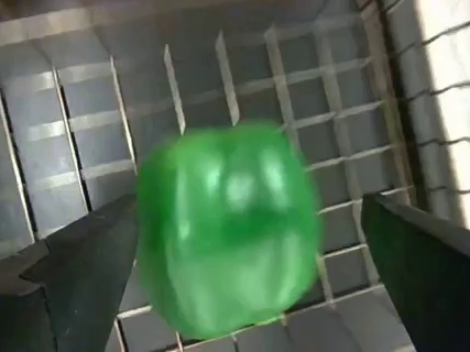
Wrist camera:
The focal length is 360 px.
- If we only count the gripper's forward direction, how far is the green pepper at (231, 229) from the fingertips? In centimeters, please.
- Roughly 0.9 centimeters ahead of the tips.
